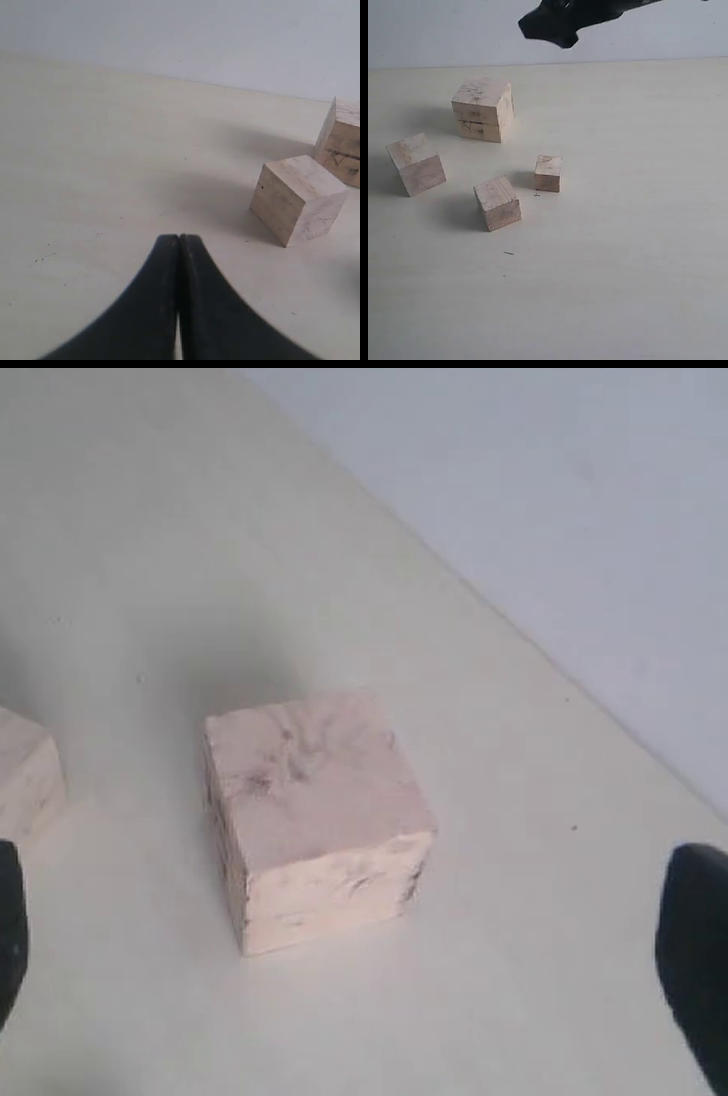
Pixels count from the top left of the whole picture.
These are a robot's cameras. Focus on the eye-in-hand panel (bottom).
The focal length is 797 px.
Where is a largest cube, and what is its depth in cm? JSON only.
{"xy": [313, 792], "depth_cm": 31.9}
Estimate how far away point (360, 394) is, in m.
0.56
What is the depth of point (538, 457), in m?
0.45
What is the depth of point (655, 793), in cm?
43.9
